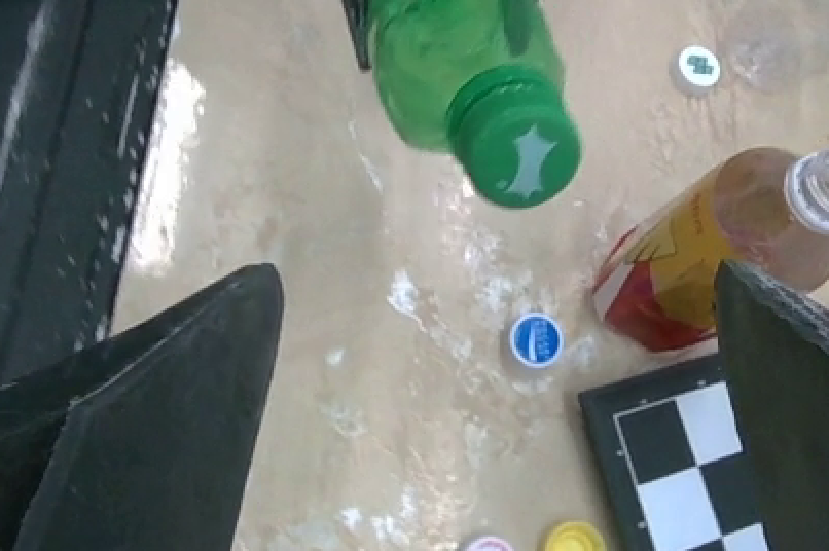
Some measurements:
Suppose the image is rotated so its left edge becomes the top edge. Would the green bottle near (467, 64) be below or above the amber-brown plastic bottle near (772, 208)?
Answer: above
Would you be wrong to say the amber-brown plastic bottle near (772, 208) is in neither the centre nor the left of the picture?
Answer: no
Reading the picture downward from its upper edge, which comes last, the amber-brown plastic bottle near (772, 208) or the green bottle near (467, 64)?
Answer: the amber-brown plastic bottle
